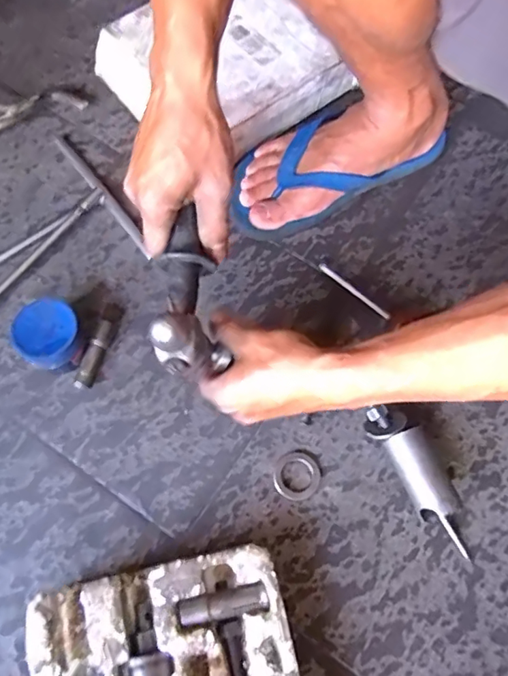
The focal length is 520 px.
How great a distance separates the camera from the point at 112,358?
1.664 feet

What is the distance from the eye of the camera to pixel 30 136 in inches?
23.53

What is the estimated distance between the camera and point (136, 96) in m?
0.588

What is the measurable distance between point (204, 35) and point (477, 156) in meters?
0.386

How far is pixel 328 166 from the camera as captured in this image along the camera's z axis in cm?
53.5

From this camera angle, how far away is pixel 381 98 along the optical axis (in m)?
0.476

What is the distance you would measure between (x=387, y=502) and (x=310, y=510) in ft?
0.230

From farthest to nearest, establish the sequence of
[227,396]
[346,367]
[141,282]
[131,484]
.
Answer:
[141,282]
[131,484]
[227,396]
[346,367]

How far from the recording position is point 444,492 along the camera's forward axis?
43.7 cm

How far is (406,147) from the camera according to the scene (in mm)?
544

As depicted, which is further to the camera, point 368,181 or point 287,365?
point 368,181

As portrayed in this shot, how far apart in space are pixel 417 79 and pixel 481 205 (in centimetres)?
17.8

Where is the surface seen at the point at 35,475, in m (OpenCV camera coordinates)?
(-0.200, 0.126, 0.466)

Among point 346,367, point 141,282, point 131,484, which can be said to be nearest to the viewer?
point 346,367

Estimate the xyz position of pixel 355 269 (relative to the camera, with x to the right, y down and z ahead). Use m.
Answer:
(0.108, -0.072, 0.551)

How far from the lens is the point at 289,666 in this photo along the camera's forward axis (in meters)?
0.373

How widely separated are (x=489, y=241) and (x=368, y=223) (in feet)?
0.433

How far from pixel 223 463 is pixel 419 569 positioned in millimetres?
194

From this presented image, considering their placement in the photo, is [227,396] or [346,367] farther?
[227,396]

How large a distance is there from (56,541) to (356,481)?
10.71 inches

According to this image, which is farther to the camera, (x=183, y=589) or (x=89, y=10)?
(x=89, y=10)

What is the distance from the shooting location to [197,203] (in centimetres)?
39.6

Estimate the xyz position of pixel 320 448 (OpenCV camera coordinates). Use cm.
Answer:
(6.2, 10.4, 48.4)
